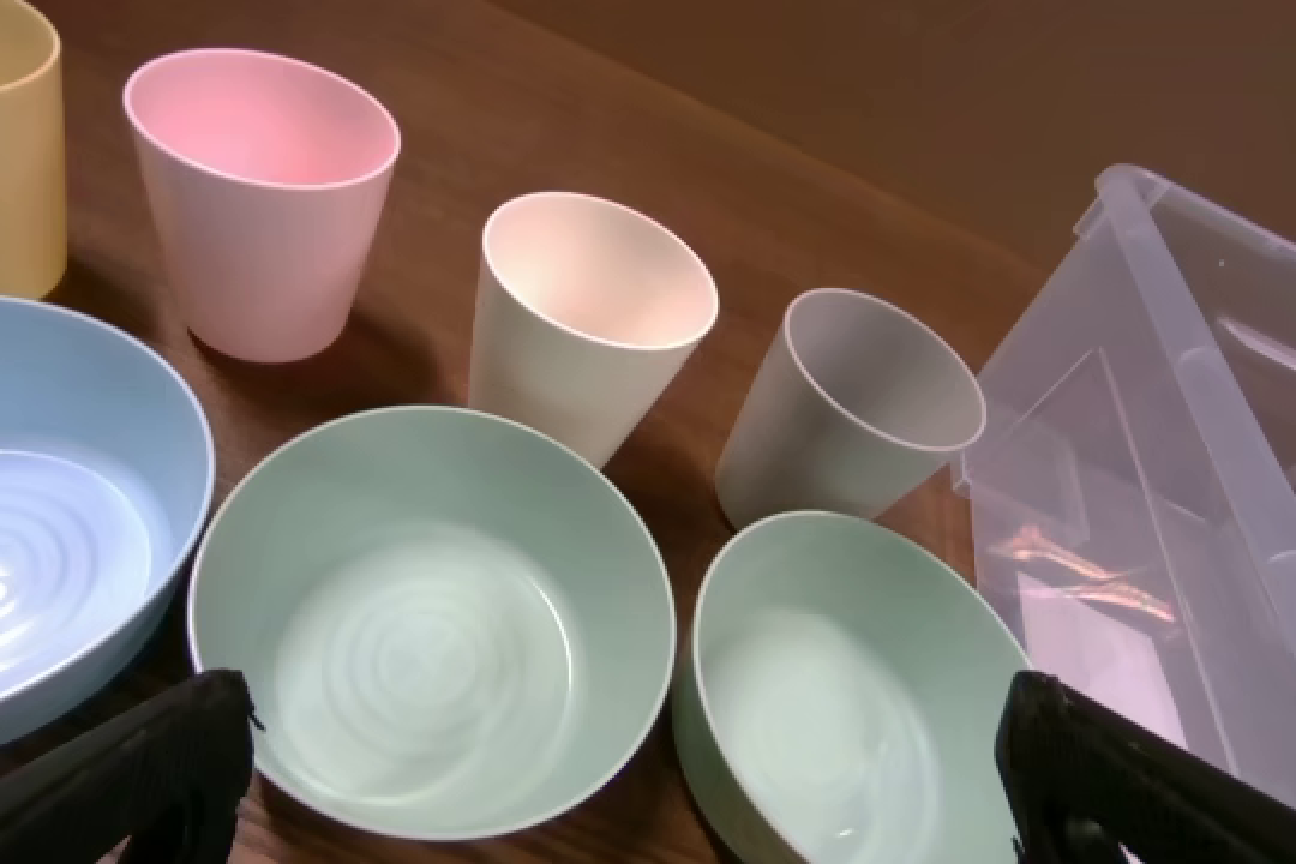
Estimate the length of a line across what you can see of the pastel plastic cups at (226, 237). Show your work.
True size: about 9.9 cm
Edge pixels: (197, 336), (282, 55)
Size in the image = sqrt((282 - 197)^2 + (336 - 55)^2) = 294 px
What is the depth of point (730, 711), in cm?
24.9
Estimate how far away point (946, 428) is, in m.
0.273
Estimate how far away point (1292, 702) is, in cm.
17.2
